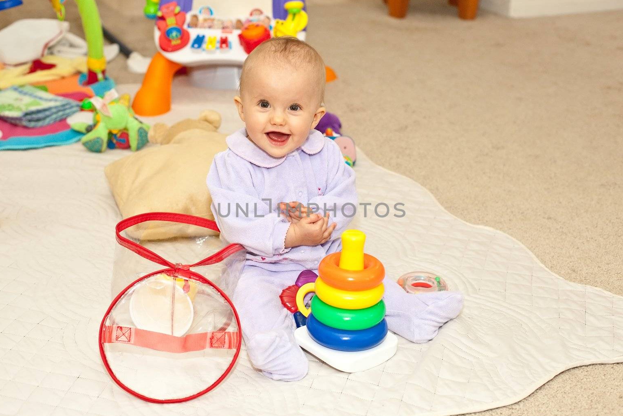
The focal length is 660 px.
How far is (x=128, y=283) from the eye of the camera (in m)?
1.05

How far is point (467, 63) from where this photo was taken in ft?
8.09

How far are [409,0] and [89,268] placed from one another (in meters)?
2.56

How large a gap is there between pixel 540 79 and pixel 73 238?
168 centimetres

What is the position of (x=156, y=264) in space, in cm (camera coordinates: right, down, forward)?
(-25, 9, 105)

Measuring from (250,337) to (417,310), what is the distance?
27 centimetres

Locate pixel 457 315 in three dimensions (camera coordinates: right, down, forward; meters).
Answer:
(0.24, 0.18, 1.10)

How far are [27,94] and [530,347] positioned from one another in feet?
5.04

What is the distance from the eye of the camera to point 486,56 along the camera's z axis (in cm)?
253

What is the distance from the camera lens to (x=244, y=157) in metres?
1.09

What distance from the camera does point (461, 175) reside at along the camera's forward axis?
5.45ft

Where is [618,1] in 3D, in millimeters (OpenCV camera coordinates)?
(1447, -972, 3126)

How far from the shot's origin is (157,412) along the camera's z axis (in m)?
0.92

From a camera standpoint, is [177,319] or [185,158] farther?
[185,158]

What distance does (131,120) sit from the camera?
5.53 ft

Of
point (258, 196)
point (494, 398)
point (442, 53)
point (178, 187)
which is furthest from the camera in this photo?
point (442, 53)

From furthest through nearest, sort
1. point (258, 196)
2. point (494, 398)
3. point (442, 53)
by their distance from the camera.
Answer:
1. point (442, 53)
2. point (258, 196)
3. point (494, 398)

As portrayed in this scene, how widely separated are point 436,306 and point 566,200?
2.10 ft

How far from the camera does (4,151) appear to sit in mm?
1684

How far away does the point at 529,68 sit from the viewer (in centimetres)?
240

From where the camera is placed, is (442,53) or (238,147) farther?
(442,53)

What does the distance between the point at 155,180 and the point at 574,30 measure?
85.7 inches

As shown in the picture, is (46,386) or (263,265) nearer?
(46,386)
